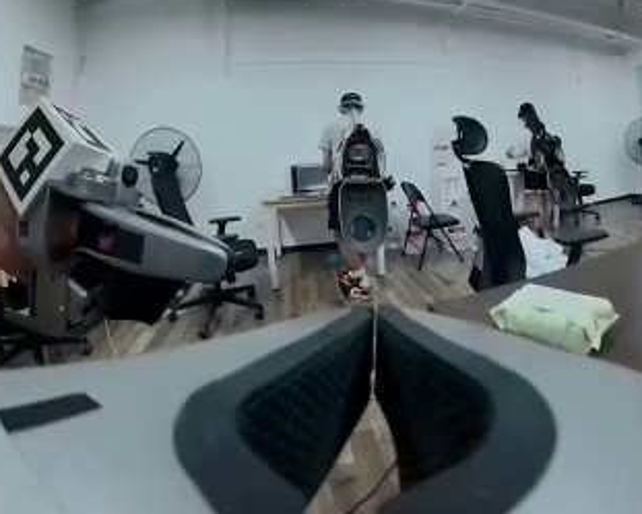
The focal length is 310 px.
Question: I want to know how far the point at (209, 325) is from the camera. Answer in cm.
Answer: roughly 208.2 centimetres

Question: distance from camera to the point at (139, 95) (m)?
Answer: roughly 2.901 metres

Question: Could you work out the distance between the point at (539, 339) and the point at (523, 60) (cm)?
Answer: roughly 441.2 centimetres

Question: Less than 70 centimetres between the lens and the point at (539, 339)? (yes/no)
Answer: yes

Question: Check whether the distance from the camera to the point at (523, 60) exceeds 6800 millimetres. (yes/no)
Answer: no

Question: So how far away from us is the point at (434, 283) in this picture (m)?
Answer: roughly 2.481 metres

